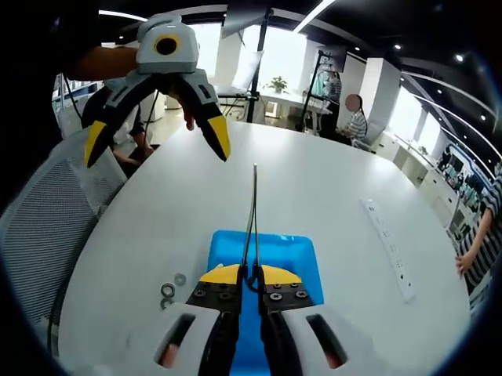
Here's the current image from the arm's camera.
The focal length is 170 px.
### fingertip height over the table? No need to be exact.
0.08 m

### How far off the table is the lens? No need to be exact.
0.21 m

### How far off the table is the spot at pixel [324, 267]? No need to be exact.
0.00 m

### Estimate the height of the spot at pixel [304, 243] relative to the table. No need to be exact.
0.05 m

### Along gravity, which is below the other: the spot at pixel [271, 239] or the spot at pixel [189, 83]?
the spot at pixel [271, 239]

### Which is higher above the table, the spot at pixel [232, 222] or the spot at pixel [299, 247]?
the spot at pixel [299, 247]

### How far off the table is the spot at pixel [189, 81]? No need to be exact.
0.20 m

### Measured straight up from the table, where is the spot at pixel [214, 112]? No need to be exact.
0.17 m

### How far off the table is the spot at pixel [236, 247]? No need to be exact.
0.03 m

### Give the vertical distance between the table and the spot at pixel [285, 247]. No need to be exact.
0.03 m

